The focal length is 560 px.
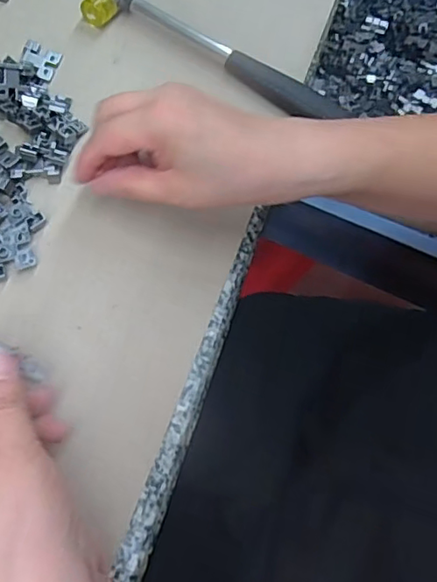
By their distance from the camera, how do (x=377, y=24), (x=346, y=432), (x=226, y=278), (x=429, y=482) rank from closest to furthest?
(x=429, y=482)
(x=346, y=432)
(x=226, y=278)
(x=377, y=24)

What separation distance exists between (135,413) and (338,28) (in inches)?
24.45

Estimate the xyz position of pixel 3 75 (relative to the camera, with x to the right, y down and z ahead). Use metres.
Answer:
(-0.147, -0.147, 0.349)

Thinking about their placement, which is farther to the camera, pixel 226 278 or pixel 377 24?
pixel 377 24

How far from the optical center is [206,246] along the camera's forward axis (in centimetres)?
35.8

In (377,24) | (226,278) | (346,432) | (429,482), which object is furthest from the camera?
(377,24)

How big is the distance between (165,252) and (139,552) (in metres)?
0.160

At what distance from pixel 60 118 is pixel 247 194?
0.485 feet

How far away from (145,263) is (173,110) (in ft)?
0.345

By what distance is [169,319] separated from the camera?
1.110 ft

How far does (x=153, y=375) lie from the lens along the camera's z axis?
12.87 inches

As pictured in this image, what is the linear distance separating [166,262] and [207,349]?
0.058 m

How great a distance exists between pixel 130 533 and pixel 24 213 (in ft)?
0.611

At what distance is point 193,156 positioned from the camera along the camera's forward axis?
28.3 centimetres

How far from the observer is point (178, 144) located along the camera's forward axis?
0.920 ft

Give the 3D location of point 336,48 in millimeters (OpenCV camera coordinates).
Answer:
(156, -322, 724)

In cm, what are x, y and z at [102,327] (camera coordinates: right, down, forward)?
(-6.9, 2.0, 32.9)

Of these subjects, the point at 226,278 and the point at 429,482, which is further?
the point at 226,278

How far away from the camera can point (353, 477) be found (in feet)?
0.895

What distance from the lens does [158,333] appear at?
33.5 cm

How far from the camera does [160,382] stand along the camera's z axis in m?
0.326

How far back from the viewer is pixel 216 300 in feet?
1.141

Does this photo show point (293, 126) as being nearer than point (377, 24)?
Yes
